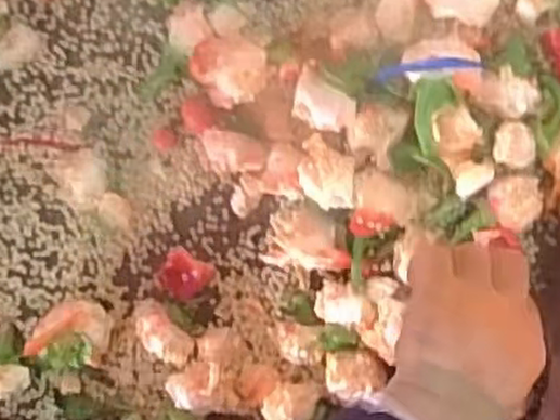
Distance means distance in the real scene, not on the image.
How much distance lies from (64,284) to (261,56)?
0.223 metres

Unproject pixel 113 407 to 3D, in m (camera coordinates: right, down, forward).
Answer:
(-0.121, 0.146, 0.606)

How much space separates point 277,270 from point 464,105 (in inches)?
6.87

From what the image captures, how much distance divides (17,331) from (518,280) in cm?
35.7

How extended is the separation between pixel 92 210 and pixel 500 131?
287 millimetres

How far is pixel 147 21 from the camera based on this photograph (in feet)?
1.849

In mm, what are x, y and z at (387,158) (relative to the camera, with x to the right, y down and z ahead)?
(71, -34, 518)

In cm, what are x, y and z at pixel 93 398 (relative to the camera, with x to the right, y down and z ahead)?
(-13.5, 13.9, 60.5)

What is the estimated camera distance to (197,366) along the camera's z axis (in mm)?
570

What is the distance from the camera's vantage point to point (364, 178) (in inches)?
20.49

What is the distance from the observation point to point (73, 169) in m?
0.576

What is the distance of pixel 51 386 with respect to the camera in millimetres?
609

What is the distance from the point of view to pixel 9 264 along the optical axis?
0.603 meters

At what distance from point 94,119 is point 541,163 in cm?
30.9

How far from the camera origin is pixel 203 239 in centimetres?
58.0

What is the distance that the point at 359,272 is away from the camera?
53.0 centimetres

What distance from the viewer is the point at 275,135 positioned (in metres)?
0.552

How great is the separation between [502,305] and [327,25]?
0.218 meters
